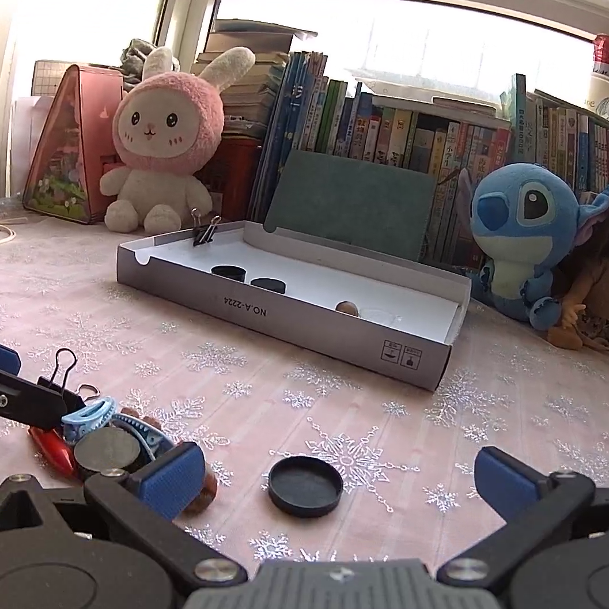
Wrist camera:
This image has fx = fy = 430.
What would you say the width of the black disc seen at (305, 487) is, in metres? I'd say 0.034 m.
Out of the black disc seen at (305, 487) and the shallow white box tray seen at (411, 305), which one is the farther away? The shallow white box tray.
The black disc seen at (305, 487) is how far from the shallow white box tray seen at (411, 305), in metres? Approximately 0.286 m.
